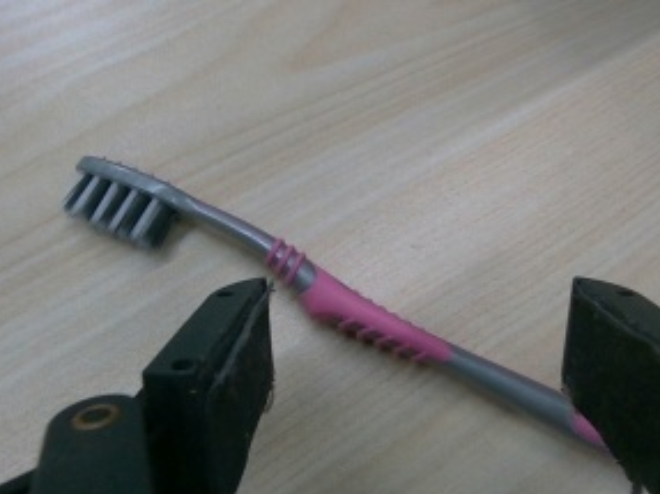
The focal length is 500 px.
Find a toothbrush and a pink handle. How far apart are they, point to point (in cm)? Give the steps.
Toothbrush: at (120, 198), depth ≈ 12.9 cm
Pink handle: at (334, 304), depth ≈ 12.4 cm
Offset in the image plane ≈ 6.2 cm
Depth offset = 12.9 - 12.4 = 0.5 cm
Distance = sqrt(offset in the image plane^2 + depth offset^2) = sqrt(6.2^2 + 0.5^2) = 6.2 cm
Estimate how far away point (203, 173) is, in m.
0.14
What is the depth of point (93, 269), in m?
0.13
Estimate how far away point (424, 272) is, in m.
0.14
